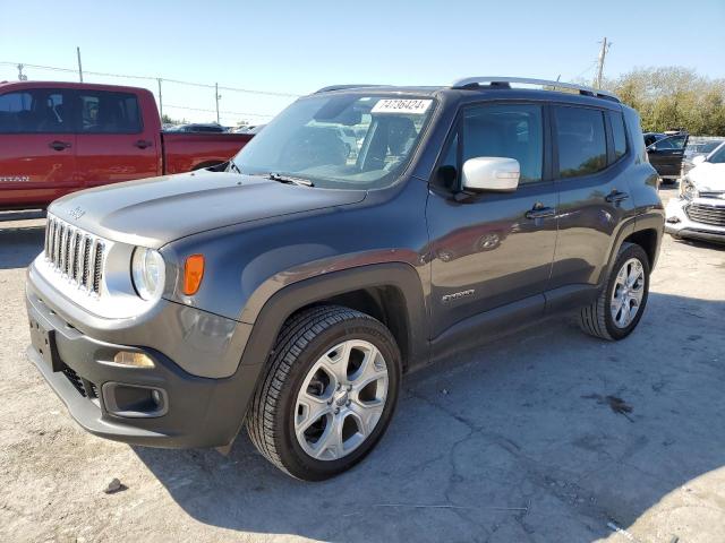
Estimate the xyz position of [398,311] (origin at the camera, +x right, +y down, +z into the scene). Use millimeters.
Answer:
(179, 202, 2912)

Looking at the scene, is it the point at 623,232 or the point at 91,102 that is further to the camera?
the point at 91,102

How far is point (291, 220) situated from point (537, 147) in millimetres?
1944

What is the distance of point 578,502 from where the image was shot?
2.61 m

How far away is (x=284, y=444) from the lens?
251cm

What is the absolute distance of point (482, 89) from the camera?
3.40 metres

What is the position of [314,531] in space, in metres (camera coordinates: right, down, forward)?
(-0.20, 1.08, 2.41)

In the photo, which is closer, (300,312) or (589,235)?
(300,312)

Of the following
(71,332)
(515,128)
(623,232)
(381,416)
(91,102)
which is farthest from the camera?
(91,102)

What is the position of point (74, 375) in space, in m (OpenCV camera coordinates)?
(-1.27, 0.46, 2.55)

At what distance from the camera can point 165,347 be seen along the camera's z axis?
219 centimetres

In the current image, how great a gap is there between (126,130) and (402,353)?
6.45 m

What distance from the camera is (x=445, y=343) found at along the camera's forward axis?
3.16 meters

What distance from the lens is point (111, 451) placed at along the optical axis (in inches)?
115

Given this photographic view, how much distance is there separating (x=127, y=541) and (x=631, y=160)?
4.19m

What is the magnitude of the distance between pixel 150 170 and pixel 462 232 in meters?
6.22

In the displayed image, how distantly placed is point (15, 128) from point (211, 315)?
6.60m

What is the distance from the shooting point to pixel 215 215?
244 centimetres

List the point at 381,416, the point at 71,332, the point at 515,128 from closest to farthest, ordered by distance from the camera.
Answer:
the point at 71,332 → the point at 381,416 → the point at 515,128

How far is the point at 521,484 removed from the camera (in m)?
2.73

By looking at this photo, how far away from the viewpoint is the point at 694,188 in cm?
841

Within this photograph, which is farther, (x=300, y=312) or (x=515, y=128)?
(x=515, y=128)

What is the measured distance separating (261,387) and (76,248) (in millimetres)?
1080
